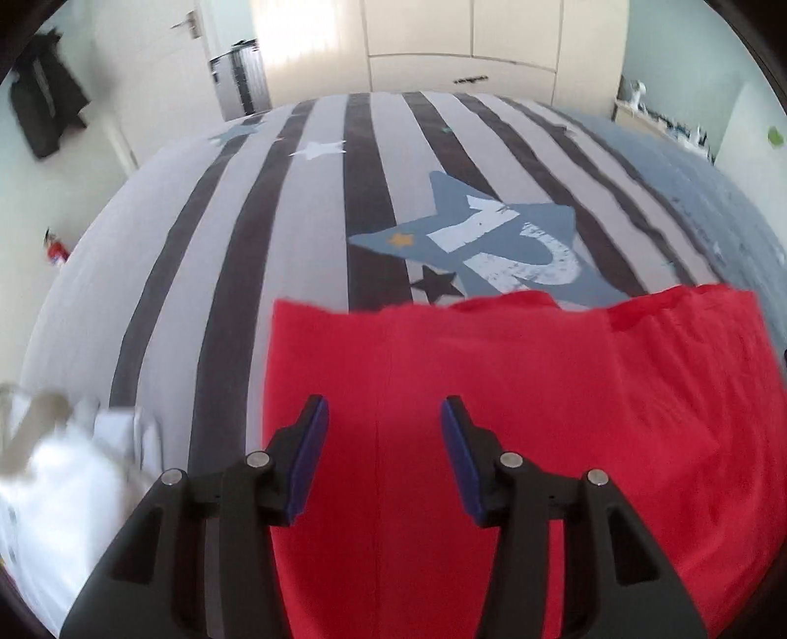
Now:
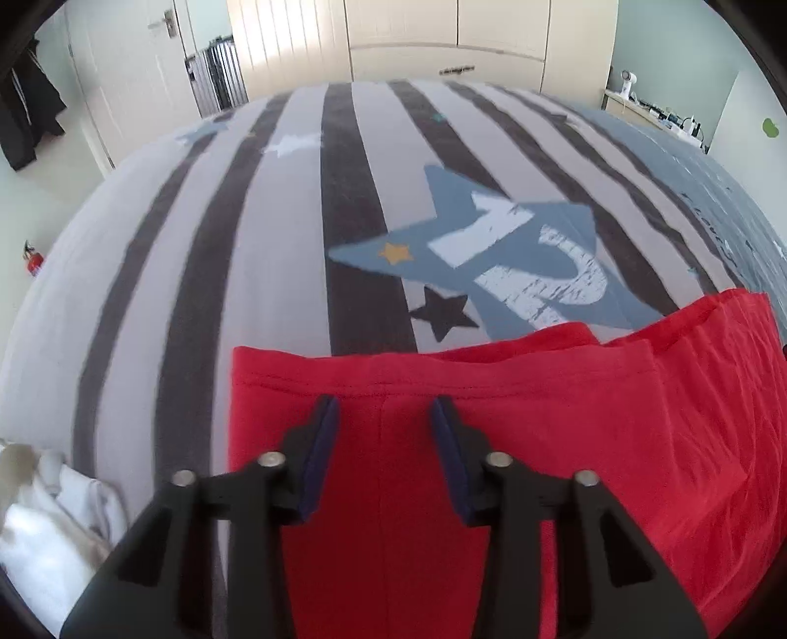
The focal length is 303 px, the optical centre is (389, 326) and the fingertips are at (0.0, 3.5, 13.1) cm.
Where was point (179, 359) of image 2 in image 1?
[223, 320]
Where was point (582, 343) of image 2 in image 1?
[544, 305]
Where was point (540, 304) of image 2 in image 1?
[516, 282]
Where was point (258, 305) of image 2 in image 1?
[292, 277]
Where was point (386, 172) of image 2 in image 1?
[397, 176]
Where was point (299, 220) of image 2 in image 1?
[325, 213]
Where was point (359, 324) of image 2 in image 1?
[371, 292]
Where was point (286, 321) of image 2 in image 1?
[314, 289]
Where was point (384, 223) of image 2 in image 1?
[394, 218]
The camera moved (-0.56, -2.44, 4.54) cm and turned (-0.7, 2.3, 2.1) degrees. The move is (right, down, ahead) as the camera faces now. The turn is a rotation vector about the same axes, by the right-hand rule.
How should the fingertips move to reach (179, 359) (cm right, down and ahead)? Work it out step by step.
In image 1: (223, 320)
Lens distortion: too large to triangulate
Depth ≈ 14.1 cm
Right of the camera ≈ -11.8 cm
Down from the camera ≈ 1.8 cm
From the fingertips = (right, down, depth) - fingertips = (-11.8, 1.8, 14.1) - (0.0, 3.5, 13.1) = (-11.8, -1.7, 1.0) cm
Between the fingers? no
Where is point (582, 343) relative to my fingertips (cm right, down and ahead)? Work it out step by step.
In image 1: (544, 305)
Lens distortion: too large to triangulate
Depth ≈ 13.7 cm
Right of the camera ≈ 10.3 cm
Down from the camera ≈ 0.9 cm
From the fingertips = (right, down, depth) - fingertips = (10.3, 0.9, 13.7) - (0.0, 3.5, 13.1) = (10.3, -2.6, 0.6) cm
Between the fingers? no
